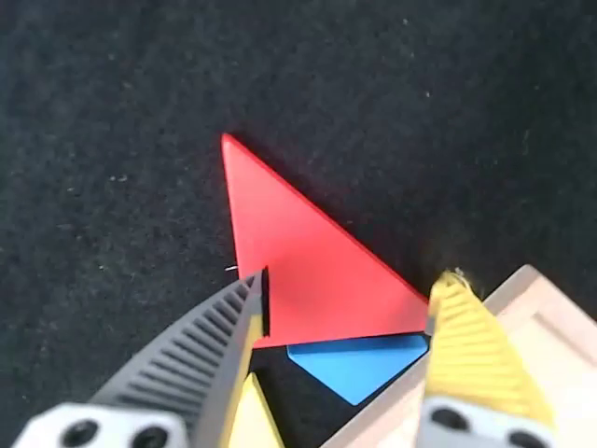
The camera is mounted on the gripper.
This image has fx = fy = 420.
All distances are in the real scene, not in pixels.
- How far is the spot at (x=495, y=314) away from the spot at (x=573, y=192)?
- About 43 mm
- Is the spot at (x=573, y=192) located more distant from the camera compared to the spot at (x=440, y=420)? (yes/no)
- Yes
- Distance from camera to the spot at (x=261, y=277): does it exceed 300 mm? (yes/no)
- No
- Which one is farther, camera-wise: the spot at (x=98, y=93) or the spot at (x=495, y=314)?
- The spot at (x=495, y=314)
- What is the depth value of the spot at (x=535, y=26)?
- About 108 mm
